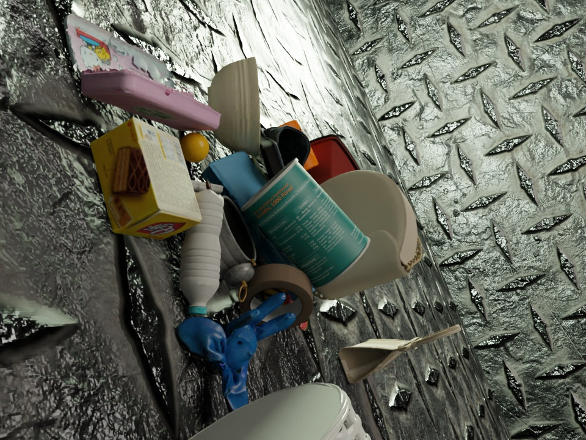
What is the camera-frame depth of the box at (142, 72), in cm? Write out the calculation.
Edge pixels: (68, 42), (219, 123)
Physical span across the line of sight ≈ 20.9 cm
Span in pixels = sqrt((219 - 68)^2 + (123 - 42)^2) = 171 px
Focal length ≈ 560 px
Distance from the camera = focal length * physical span / span in pixels = 560 * 20.9 / 171 = 68.4 cm
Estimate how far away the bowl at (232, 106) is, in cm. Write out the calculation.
Edge pixels: (247, 57), (252, 155)
Physical span across the line of sight ≈ 15.0 cm
Span in pixels = sqrt((252 - 247)^2 + (155 - 57)^2) = 98 px
Distance from the camera = focal length * physical span / span in pixels = 560 * 15.0 / 98 = 85.7 cm
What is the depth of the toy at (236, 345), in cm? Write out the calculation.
Edge pixels: (197, 355), (284, 292)
Physical span across the line of sight ≈ 11.9 cm
Span in pixels = sqrt((284 - 197)^2 + (355 - 292)^2) = 107 px
Distance from the camera = focal length * physical span / span in pixels = 560 * 11.9 / 107 = 62.3 cm
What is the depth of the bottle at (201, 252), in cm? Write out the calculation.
Edge pixels: (204, 189), (197, 315)
Physical span across the line of sight ≈ 14.1 cm
Span in pixels = sqrt((204 - 197)^2 + (315 - 189)^2) = 126 px
Distance from the camera = focal length * physical span / span in pixels = 560 * 14.1 / 126 = 62.7 cm
